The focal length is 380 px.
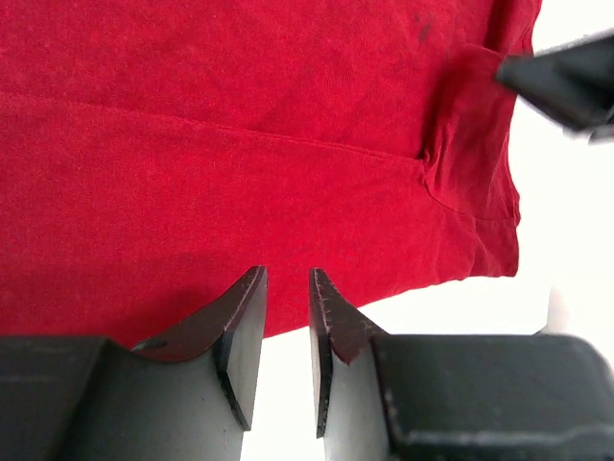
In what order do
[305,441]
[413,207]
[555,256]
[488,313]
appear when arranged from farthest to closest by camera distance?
1. [555,256]
2. [488,313]
3. [413,207]
4. [305,441]

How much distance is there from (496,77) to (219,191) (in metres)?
0.258

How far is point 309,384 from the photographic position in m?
0.251

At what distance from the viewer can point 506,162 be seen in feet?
1.465

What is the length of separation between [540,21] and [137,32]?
53.0 cm

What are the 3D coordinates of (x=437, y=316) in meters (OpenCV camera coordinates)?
(0.136, 0.081, 0.370)

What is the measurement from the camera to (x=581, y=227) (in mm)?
646

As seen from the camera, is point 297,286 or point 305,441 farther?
point 305,441

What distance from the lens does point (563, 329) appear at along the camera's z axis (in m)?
0.682

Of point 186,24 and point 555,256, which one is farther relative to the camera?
point 555,256

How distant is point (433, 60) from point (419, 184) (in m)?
0.106

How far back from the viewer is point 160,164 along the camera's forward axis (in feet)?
0.551

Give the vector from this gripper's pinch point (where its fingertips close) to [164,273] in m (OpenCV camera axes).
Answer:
(-0.057, 0.001, 0.025)

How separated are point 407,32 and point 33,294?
0.964 feet

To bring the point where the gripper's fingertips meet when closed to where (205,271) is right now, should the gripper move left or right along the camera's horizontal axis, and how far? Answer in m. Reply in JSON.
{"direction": "left", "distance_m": 0.042}

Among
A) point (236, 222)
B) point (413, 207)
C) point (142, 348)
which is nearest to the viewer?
point (142, 348)

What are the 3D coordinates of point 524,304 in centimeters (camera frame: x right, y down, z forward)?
(33.9, 10.7, 56.4)

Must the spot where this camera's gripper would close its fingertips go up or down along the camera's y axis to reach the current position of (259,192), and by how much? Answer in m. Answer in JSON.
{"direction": "up", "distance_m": 0.039}

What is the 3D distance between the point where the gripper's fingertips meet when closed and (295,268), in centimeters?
7.9

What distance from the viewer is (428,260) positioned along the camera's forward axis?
1.086 ft

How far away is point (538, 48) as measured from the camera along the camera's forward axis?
488 mm

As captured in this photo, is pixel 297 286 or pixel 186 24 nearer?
pixel 186 24

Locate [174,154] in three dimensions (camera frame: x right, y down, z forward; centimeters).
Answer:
(-5.7, -3.6, 17.1)

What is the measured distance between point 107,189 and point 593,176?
74.7 centimetres

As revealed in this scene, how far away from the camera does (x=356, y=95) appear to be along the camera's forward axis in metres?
0.254

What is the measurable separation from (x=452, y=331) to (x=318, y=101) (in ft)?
0.951

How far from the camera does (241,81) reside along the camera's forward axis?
19.3cm
